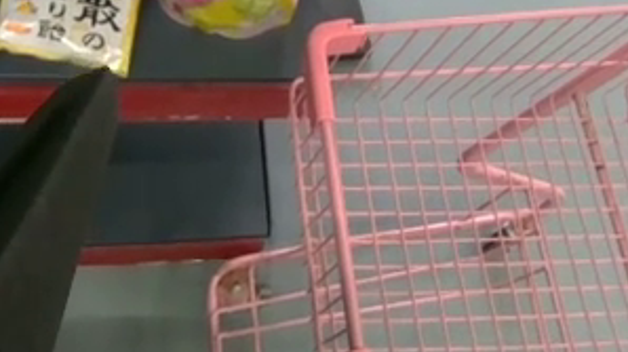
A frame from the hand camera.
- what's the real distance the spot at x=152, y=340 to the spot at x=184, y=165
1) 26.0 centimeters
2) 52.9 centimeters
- 1
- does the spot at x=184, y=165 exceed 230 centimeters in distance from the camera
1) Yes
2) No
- 2
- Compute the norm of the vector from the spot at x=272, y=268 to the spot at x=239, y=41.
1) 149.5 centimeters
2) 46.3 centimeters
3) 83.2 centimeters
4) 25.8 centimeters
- 2
